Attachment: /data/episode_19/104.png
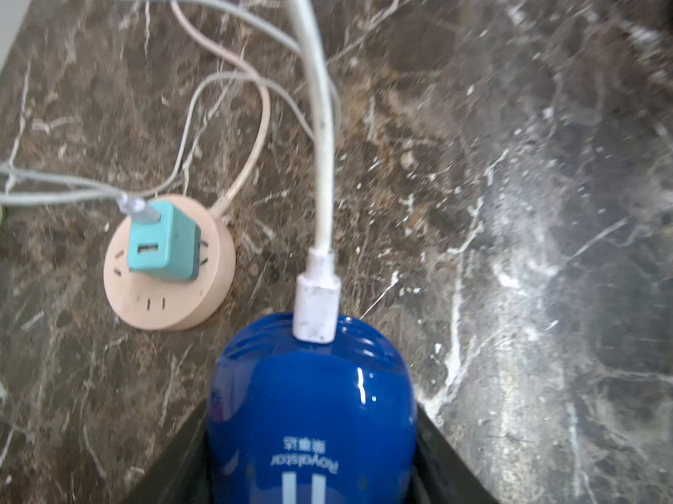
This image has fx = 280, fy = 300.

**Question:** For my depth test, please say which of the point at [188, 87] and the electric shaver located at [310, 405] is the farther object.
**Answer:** Probably the point at [188, 87].

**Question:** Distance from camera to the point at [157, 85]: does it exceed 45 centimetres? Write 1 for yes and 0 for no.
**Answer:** 0

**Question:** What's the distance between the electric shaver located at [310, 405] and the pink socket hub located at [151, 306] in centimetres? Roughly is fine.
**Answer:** Approximately 19 centimetres.

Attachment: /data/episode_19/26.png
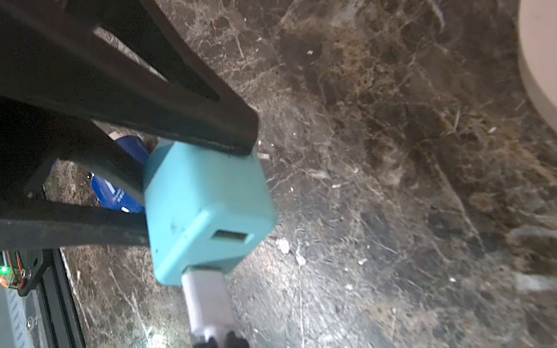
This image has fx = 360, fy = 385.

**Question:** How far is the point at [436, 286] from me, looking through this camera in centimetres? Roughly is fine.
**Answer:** Estimated at 17 centimetres.

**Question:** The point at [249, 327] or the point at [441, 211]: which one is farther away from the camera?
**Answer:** My answer is the point at [249, 327].

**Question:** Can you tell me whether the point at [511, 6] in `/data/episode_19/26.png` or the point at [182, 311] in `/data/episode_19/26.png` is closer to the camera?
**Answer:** Looks like the point at [511, 6] in `/data/episode_19/26.png`.

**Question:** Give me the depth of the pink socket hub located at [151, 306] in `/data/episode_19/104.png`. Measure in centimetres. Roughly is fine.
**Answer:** 20 centimetres.

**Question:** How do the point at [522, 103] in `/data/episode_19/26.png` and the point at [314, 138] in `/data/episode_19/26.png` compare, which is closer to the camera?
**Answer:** The point at [522, 103] in `/data/episode_19/26.png` is closest.

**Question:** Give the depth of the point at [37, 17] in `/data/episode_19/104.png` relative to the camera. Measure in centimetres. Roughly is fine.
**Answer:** The depth is 34 centimetres.

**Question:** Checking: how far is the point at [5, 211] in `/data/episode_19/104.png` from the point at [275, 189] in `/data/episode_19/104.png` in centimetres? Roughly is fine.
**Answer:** 30 centimetres

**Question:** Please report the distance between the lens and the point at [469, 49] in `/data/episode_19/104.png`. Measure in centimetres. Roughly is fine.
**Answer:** 26 centimetres.

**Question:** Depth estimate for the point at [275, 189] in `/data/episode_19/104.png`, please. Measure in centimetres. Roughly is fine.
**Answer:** I'd estimate 24 centimetres.

